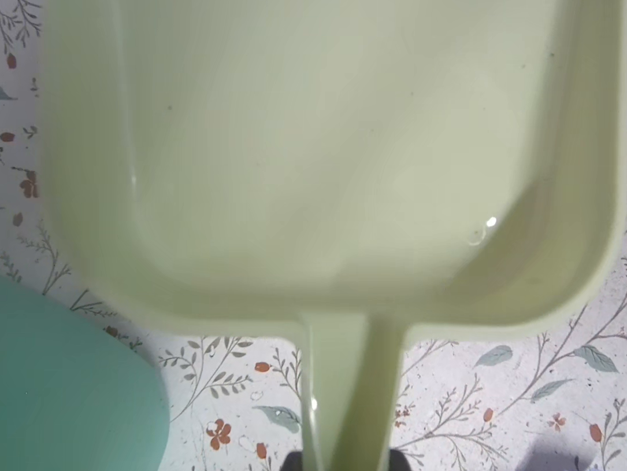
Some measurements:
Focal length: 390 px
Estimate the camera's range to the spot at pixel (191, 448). about 25.4 cm
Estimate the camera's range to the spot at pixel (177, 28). about 10.3 cm
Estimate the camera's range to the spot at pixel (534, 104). about 10.1 cm
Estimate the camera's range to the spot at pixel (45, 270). about 27.5 cm
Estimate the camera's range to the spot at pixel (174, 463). about 25.4 cm
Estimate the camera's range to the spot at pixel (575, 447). about 23.5 cm
